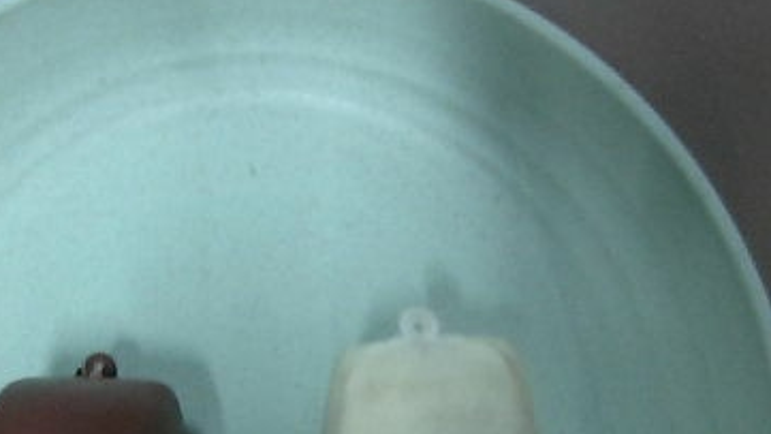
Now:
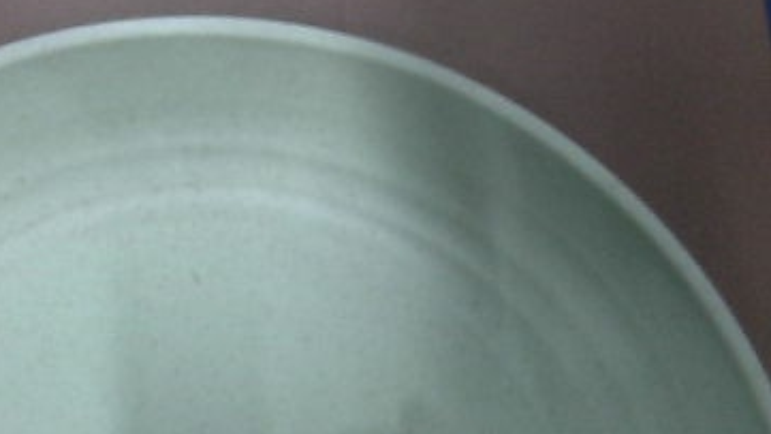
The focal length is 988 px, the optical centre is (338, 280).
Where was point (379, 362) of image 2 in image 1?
[412, 247]
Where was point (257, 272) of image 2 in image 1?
[306, 167]
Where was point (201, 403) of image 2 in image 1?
[255, 279]
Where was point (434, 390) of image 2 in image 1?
[460, 273]
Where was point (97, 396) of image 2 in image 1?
[165, 271]
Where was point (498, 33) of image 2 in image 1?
out of view
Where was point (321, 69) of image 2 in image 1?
out of view
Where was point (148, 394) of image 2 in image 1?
[209, 271]
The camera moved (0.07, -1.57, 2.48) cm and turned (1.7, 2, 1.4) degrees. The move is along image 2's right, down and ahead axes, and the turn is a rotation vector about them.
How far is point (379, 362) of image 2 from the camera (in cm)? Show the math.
Match in image 1: (412, 247)
Lens distortion: small
Corrected for the turn = (412, 247) rotated by (-1.7, -2, -1.4) degrees = (377, 275)
Parallax in y = 275 - 362 = -87 px
Pixels from centre = 275 - 280 = -5 px
Depth = (focal length * move down - pixels from centre * move ahead) / parallax = (988 * (-1.57) - (-5) * 2.48) / (-87) = (-1551.16 - (-12.4)) / (-87) = -1538.76 / (-87) = 17.7 cm
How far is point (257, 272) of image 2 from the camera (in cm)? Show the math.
Match in image 1: (306, 167)
Lens distortion: small
Corrected for the turn = (306, 167) rotated by (-1.7, -2, -1.4) degrees = (269, 198)
Parallax in y = 198 - 272 = -74 px
Pixels from centre = 198 - 280 = -82 px
Depth = (focal length * move down - pixels from centre * move ahead) / parallax = (988 * (-1.57) - (-82) * 2.48) / (-74) = (-1551.16 - (-203.36)) / (-74) = -1347.8 / (-74) = 18.2 cm
